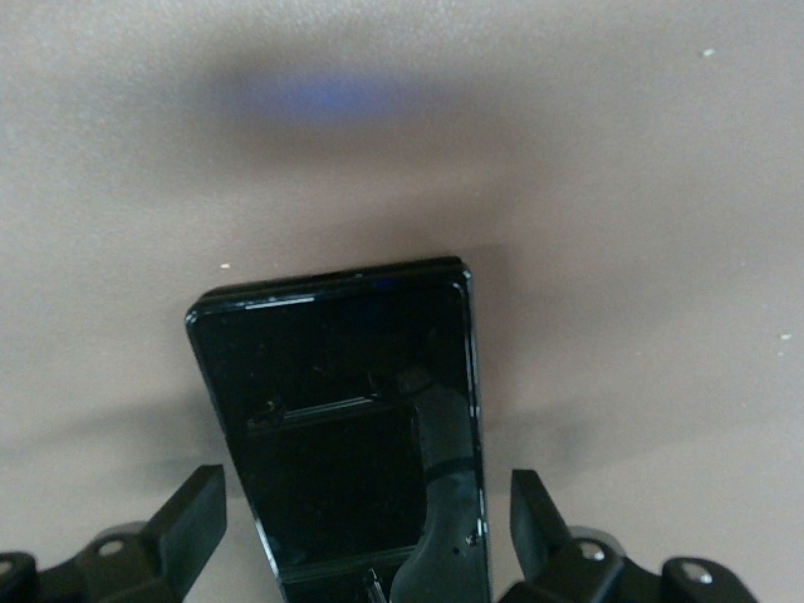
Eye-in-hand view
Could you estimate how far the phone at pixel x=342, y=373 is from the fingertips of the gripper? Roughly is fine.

6 cm

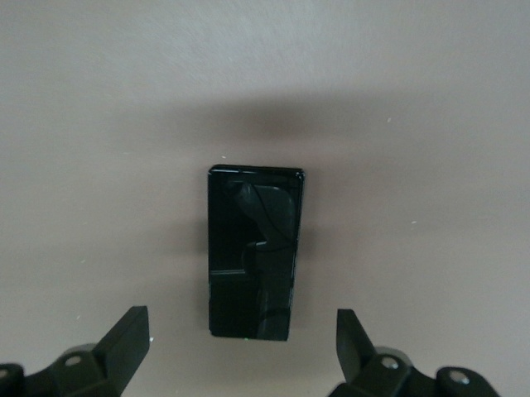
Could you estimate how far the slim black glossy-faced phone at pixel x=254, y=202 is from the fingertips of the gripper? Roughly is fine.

9 cm

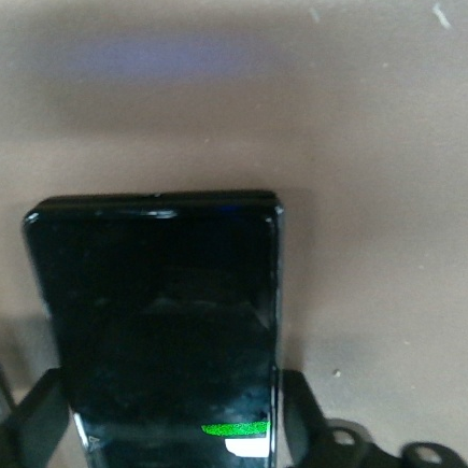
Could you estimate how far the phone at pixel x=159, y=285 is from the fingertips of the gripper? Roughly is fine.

6 cm

